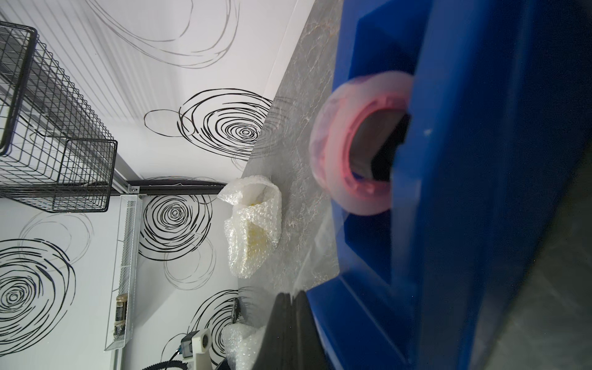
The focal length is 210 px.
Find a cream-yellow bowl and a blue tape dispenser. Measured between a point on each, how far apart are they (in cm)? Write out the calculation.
Cream-yellow bowl: pixel (253, 236), depth ~ 33.2 cm
Blue tape dispenser: pixel (480, 191), depth ~ 5.7 cm
Offset across the image ~ 13.5 cm
Depth offset = 33.2 - 5.7 = 27.5 cm
Distance = sqrt(offset across the image**2 + depth offset**2) = sqrt(13.5**2 + 27.5**2) = 30.6 cm
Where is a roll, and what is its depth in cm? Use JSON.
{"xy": [333, 154], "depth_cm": 6.9}
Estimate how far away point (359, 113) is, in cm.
6.5
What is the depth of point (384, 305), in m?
0.085
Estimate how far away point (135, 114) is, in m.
0.477
